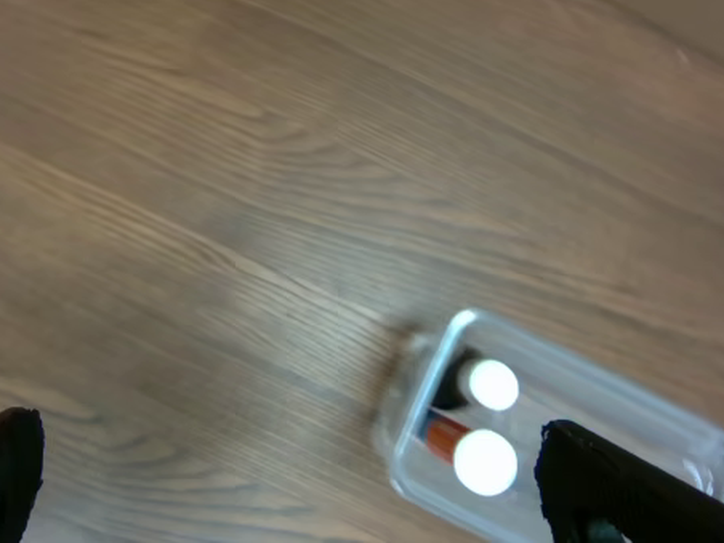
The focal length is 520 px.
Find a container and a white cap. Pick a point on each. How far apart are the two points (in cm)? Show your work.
Container: at (569, 390), depth ≈ 44.7 cm
White cap: at (484, 452), depth ≈ 29.3 cm
Gap in the image plane ≈ 13.2 cm
Depth gap = 44.7 − 29.3 = 15.4 cm
Straight-line distance = √(gap in the image plane² + depth gap²) = √(13.2² + 15.4²) = 20.3 cm
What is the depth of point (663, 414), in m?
0.453
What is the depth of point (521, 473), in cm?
43.3
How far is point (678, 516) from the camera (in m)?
0.063
